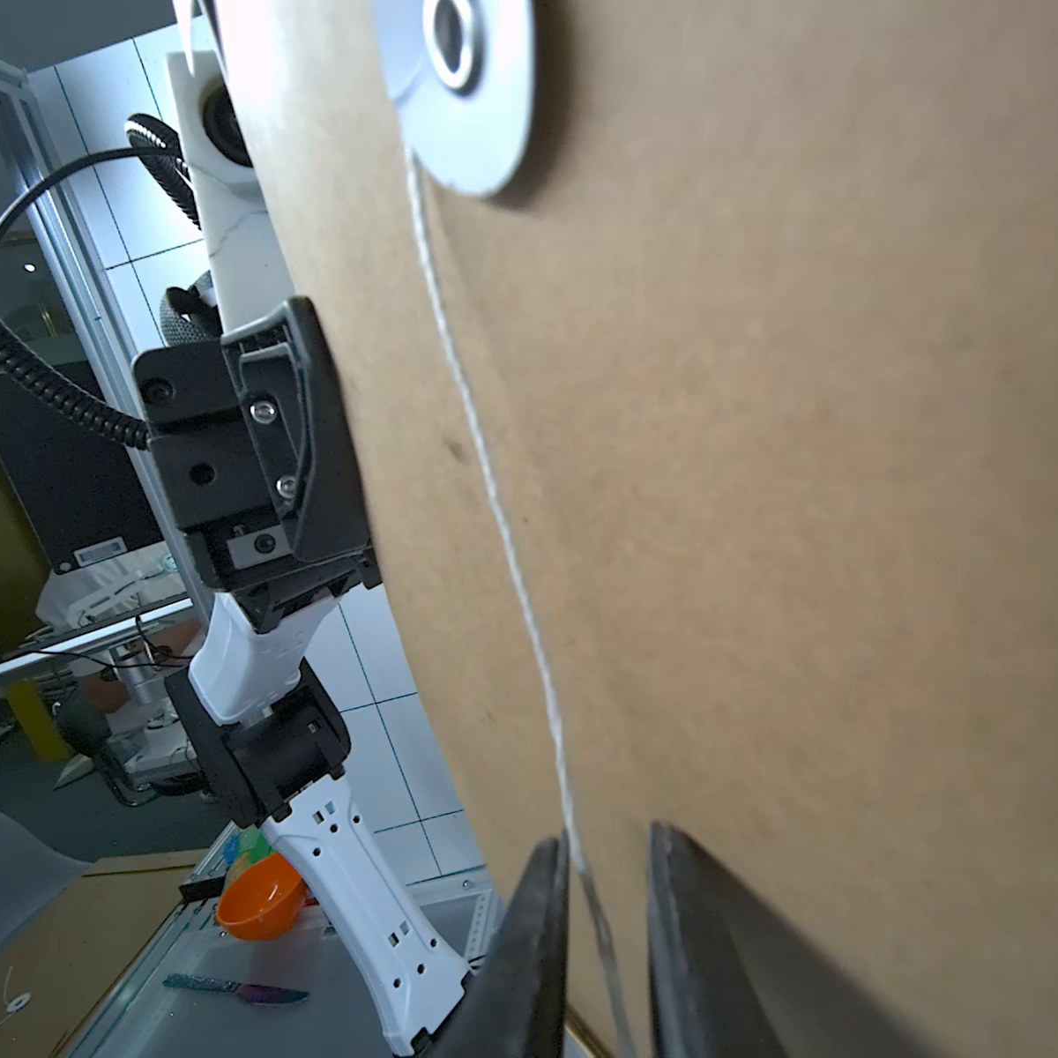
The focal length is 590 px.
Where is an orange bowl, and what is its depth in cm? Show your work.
Pixel: (257, 909)
Endpoints: (239, 876), (287, 929)
Size in the image = sqrt((287 - 239)^2 + (929 - 876)^2) = 72 px
True size: about 9.8 cm
Depth = focal length * true size / size in the image = 590 * 9.8 / 72 = 80.3 cm
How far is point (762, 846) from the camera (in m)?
0.08
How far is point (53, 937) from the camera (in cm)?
87.0
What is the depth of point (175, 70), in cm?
16.7
